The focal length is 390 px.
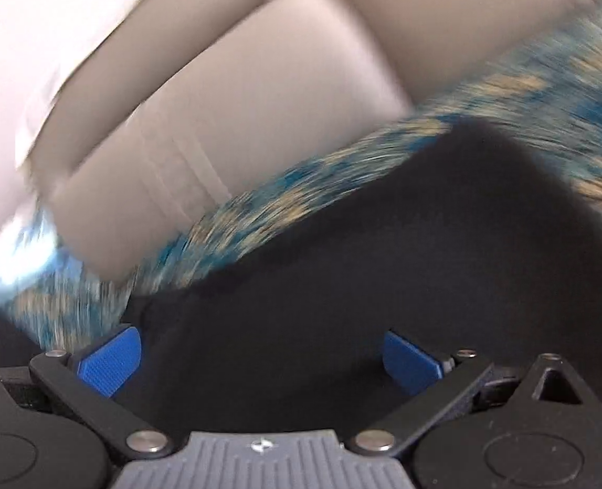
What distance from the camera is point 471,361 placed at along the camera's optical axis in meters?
0.087

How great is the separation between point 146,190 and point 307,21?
35.7 cm

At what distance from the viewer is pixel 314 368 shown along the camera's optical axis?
18.8 cm

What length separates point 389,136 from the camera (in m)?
0.413

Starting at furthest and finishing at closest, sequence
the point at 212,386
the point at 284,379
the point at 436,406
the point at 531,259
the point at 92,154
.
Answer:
the point at 92,154 > the point at 212,386 > the point at 284,379 > the point at 531,259 > the point at 436,406

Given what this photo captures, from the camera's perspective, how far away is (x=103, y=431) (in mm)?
57

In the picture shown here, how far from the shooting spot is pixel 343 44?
1.576ft

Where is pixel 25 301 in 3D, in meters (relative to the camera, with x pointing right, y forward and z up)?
(-0.512, 0.598, -0.113)

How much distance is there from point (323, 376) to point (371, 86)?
1.383 feet

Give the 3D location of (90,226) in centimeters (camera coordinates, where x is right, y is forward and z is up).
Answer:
(-38.7, 65.2, 3.1)

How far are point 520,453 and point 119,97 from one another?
0.700 metres

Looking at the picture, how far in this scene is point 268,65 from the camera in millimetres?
503

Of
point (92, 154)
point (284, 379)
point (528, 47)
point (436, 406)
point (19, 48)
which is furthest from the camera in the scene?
point (19, 48)

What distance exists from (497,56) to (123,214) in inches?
24.64

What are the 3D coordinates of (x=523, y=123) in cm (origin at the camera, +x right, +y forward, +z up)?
(16.2, 24.0, 8.4)

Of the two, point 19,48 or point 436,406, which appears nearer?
point 436,406

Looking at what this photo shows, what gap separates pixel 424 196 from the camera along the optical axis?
0.751ft

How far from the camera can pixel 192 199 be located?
57.1cm

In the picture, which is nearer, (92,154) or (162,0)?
(162,0)

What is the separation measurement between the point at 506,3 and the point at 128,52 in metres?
0.584

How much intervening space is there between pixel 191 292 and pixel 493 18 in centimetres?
49.2

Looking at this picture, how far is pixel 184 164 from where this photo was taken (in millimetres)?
556

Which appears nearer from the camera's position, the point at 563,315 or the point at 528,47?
the point at 563,315
